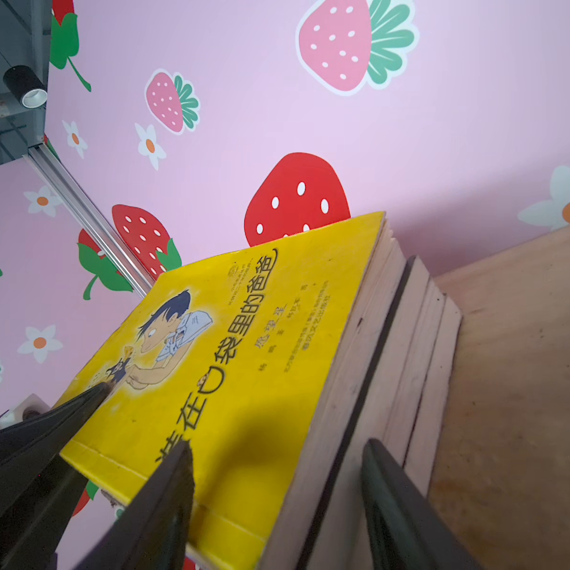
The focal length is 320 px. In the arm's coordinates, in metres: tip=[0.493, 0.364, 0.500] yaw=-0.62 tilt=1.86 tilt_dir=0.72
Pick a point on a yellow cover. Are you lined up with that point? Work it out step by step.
Yellow cover: pixel (256, 307)
Going straight down, the gripper lands at: (280, 462)
Offset right in the image ≈ 0.010 m (measured parallel to the ground, though from here the point appears left of the landing spot)
Offset up in the image ≈ 0.061 m
Image right, in the arm's axes = (cos(yaw), sin(yaw)) = (cos(-0.62), sin(-0.62)) = (0.814, -0.581)
Image up, in the arm's axes = (-sin(yaw), cos(yaw)) = (0.581, 0.814)
Move = offset right × image right + offset up × image up = 0.010 × (0.814, -0.581) + 0.061 × (0.581, 0.814) = (0.044, 0.044) m
Target = tip + move = (0.493, 0.364) + (0.044, 0.044) = (0.537, 0.408) m
Length of the move = √(0.044² + 0.044²) = 0.062 m
Lined up (within 0.02 m)? 0.062 ≥ 0.02, so no
